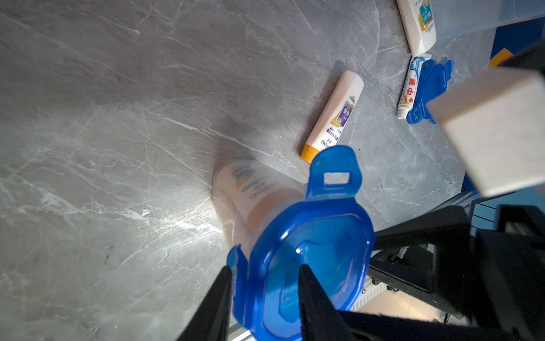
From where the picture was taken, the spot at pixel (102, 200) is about 0.175 metres away.
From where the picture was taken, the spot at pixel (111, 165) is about 0.172 metres away.
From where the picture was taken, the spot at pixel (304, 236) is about 0.093 metres away.
